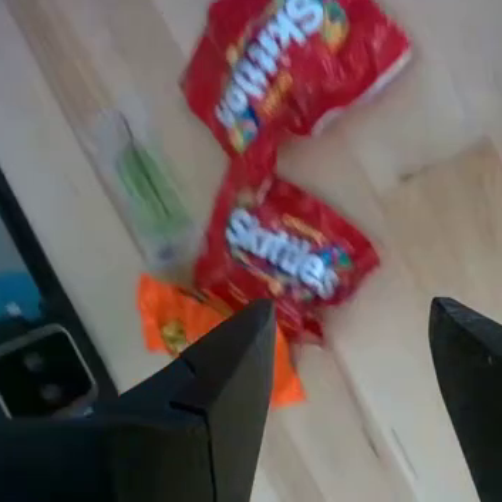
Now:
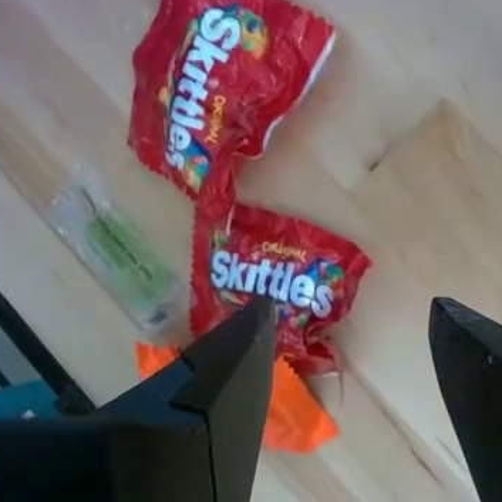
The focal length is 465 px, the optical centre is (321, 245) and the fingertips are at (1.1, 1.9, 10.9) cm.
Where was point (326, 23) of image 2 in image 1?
[405, 38]
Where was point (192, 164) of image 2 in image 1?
[241, 127]
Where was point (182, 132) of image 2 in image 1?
[240, 95]
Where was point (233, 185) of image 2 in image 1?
[275, 158]
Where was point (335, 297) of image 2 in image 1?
[339, 283]
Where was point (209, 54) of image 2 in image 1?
[287, 30]
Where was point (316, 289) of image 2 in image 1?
[324, 272]
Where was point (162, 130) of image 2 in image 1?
[220, 85]
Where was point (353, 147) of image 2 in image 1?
[393, 156]
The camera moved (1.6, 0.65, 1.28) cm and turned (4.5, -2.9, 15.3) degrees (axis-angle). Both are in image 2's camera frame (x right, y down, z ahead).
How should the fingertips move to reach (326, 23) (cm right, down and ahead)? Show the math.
In image 1: (405, 38)
Lens distortion: small
With the camera's turn undone = (405, 38) rotated by (-4.5, 2.9, -15.3) degrees = (374, 61)
Parallax in x = 374 - 326 = 48 px
Pixels from centre = 374 - 321 = 53 px
Depth = (focal length · move right - pixels from centre · move ahead) / parallax = (465 · 1.6 - 53 · 1.28) / 48 = (744 - 67.84) / 48 = 676.16 / 48 = 14.1 cm
Right of the camera = (x - centre x) · depth / focal length = (326 - 321) · 14.1 / 465 = 0.2 cm
Down from the camera = (y - centre y) · depth / focal length = (23 - 245) · 14.1 / 465 = -6.7 cm
Offset = (right, down, depth) - fingertips = (0.2, -6.7, 14.1) - (1.1, 1.9, 10.9) = (-0.9, -8.6, 3.2) cm
Is that point where the fingertips would close? no
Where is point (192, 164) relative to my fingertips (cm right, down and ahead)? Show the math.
In image 1: (241, 127)
Lens distortion: small
With the camera's turn undone = (241, 127) rotated by (-4.5, 2.9, -15.3) degrees = (243, 187)
Parallax in x = 243 - 192 = 51 px
Pixels from centre = 243 - 321 = -78 px
Depth = (focal length · move right - pixels from centre · move ahead) / parallax = (465 · 1.6 - (-78) · 1.28) / 51 = (744 - (-99.84)) / 51 = 843.84 / 51 = 16.5 cm
Right of the camera = (x - centre x) · depth / focal length = (192 - 321) · 16.5 / 465 = -4.6 cm
Down from the camera = (y - centre y) · depth / focal length = (164 - 245) · 16.5 / 465 = -2.9 cm
Offset = (right, down, depth) - fingertips = (-4.6, -2.9, 16.5) - (1.1, 1.9, 10.9) = (-5.7, -4.8, 5.6) cm
Is that point where the fingertips would close? no
